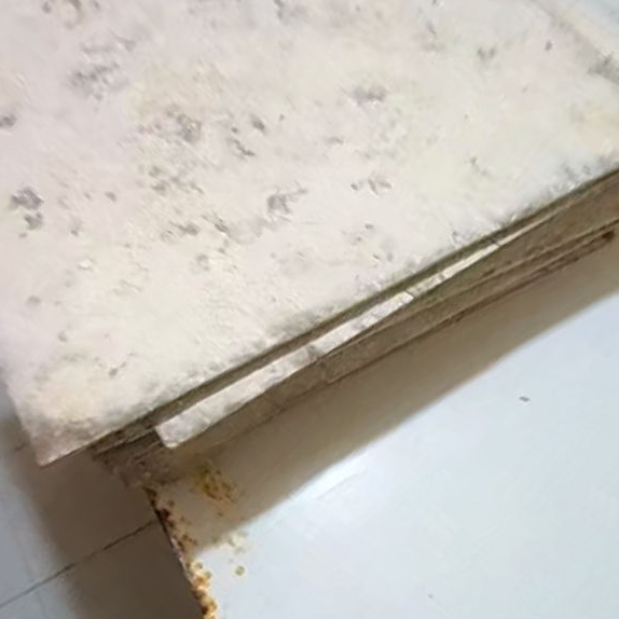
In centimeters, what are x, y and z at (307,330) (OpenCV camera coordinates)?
(-0.3, 1.7, 49.6)

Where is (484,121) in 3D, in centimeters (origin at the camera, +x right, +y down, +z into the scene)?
(15.0, -16.1, 59.3)

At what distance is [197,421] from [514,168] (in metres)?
0.334

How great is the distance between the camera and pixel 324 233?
0.534m

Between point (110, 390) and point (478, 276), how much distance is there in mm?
337

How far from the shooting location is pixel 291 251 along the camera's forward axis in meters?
0.526

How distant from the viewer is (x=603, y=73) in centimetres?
63.0

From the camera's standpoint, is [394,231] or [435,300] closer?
[394,231]

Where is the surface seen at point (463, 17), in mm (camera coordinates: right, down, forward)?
(144, -276, 661)

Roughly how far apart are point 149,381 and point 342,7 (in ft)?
1.387

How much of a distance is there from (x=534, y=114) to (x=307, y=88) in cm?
19.9

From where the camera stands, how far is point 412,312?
1.943 ft

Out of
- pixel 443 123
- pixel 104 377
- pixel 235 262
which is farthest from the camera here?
pixel 443 123

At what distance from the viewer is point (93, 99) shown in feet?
1.980

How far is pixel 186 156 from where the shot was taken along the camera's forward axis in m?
0.571

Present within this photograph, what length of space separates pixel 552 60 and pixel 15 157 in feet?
1.612

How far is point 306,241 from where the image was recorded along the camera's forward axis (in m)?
0.529

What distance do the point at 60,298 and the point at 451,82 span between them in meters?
0.391

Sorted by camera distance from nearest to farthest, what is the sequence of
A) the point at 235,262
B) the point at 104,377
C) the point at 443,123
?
the point at 104,377
the point at 235,262
the point at 443,123

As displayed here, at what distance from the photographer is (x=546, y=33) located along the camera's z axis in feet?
2.132

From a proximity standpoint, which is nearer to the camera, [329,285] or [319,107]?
[329,285]

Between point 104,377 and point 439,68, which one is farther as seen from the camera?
point 439,68

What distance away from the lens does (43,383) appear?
0.464 metres
